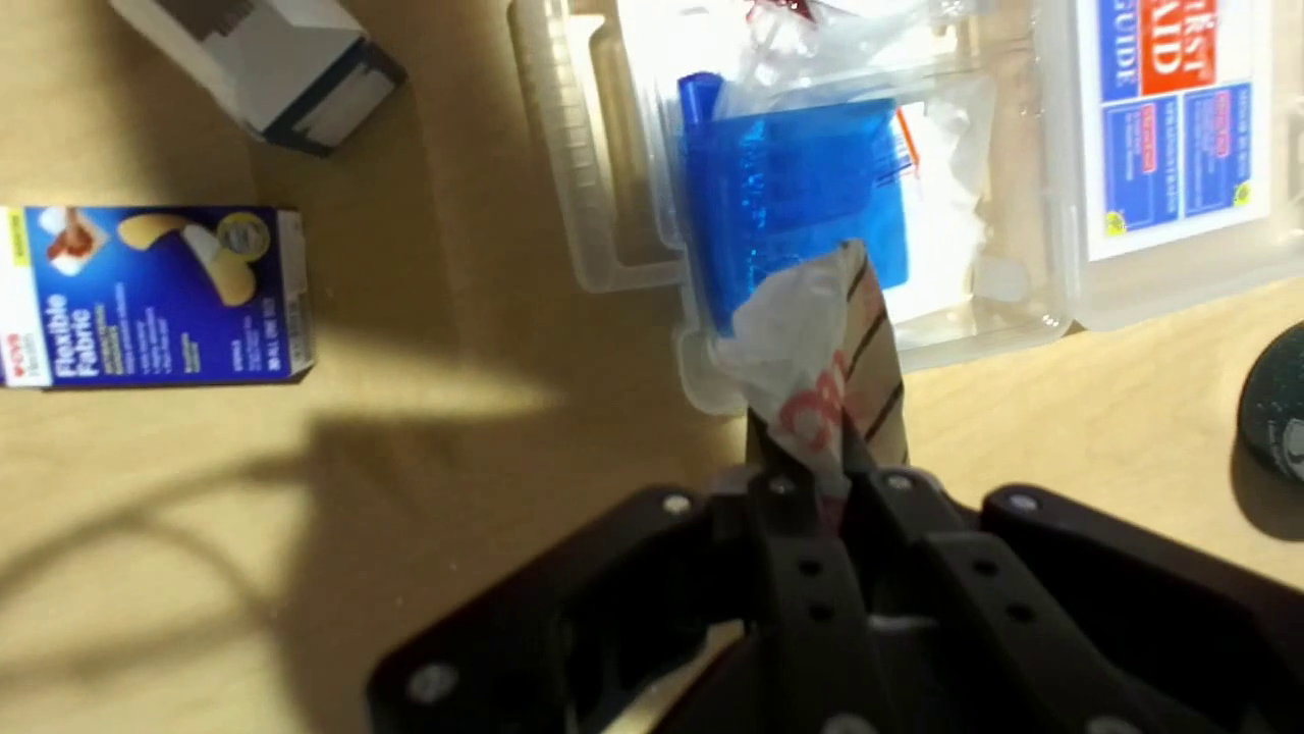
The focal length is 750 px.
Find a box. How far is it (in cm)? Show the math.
Position in the image: (151, 294)
Edges: (157, 208), (157, 384)
Size in pixels = 384 - 208 = 176 px
Physical size ≈ 7.1 cm
Depth = focal length × physical size / size in pixels = 750 × 7.1 / 176 = 30.3 cm
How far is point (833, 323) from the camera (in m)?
0.15
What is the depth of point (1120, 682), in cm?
7.5
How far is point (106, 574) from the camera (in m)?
0.35
